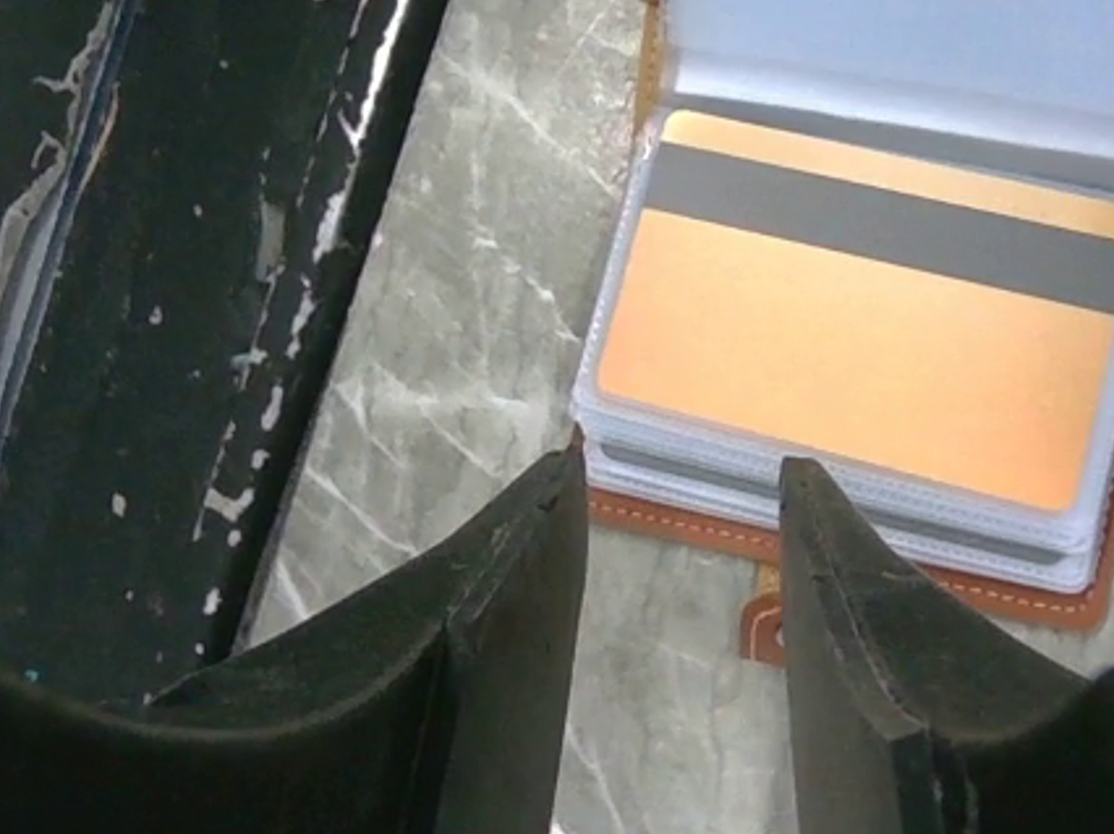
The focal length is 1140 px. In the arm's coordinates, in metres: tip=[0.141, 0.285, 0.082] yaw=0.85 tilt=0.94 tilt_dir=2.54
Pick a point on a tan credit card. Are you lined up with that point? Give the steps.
Tan credit card: pixel (872, 294)
Where the gripper would land, going straight down: (740, 465)
Error right in the image ≈ 0.024 m
Error up in the image ≈ 0.030 m
Image right, in the arm's axes = (cos(yaw), sin(yaw)) = (cos(0.85), sin(0.85)) = (0.660, 0.751)
Image up, in the arm's axes = (-sin(yaw), cos(yaw)) = (-0.751, 0.660)
Move = error right × image right + error up × image up = 0.024 × (0.660, 0.751) + 0.030 × (-0.751, 0.660) = (-0.007, 0.038) m
Target = tip + move = (0.141, 0.285) + (-0.007, 0.038) = (0.134, 0.323) m
Length of the move = √((-0.007)² + 0.038²) = 0.039 m
Lined up (within 0.02 m)? 0.039 ≥ 0.02, so no
